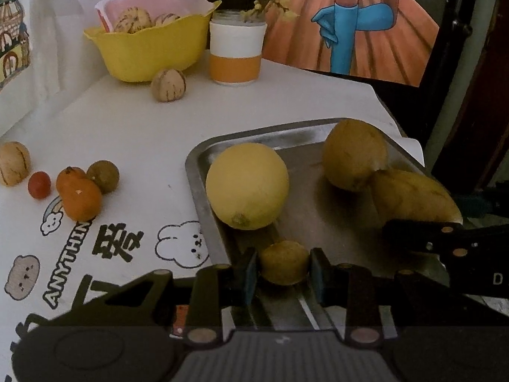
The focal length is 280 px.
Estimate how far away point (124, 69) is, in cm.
31.9
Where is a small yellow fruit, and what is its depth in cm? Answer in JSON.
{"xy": [284, 265], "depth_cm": 13.7}
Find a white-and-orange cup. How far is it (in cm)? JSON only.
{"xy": [236, 51], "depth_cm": 34.5}
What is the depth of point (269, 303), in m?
0.153
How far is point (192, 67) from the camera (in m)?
0.422
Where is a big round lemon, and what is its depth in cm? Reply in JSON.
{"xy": [248, 186], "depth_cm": 16.6}
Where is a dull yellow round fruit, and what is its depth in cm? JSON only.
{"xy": [354, 154], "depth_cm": 20.2}
